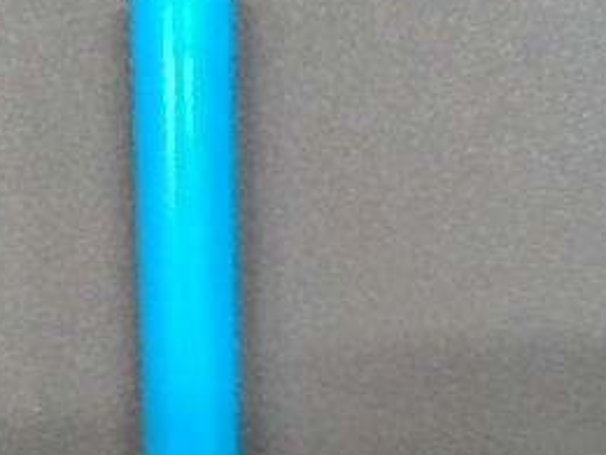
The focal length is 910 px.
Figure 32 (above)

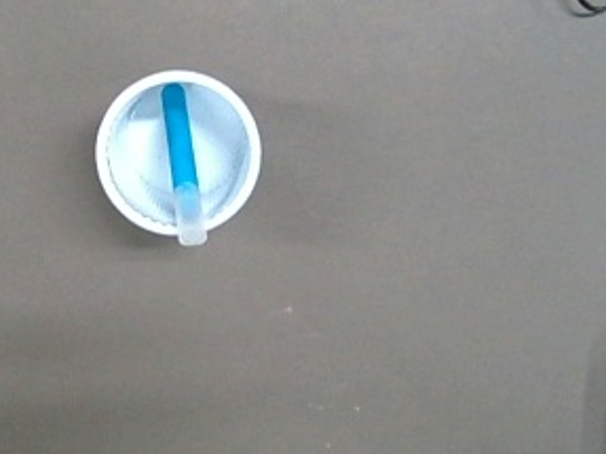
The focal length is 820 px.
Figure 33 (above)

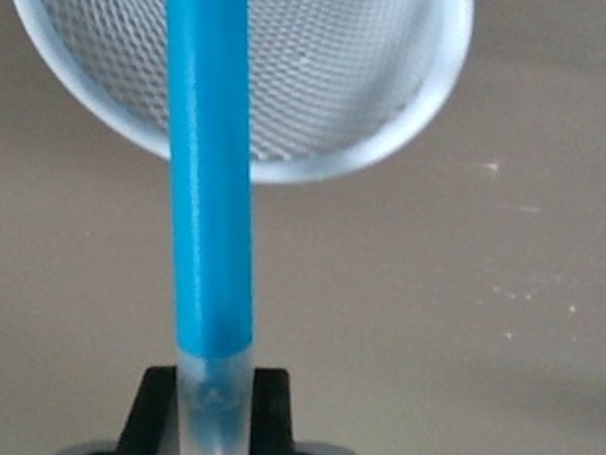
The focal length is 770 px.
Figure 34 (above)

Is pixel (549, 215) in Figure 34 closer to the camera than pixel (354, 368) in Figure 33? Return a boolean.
True
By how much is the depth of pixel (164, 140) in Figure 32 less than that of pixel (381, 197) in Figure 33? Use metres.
0.436 meters
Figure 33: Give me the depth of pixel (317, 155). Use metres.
0.555 meters
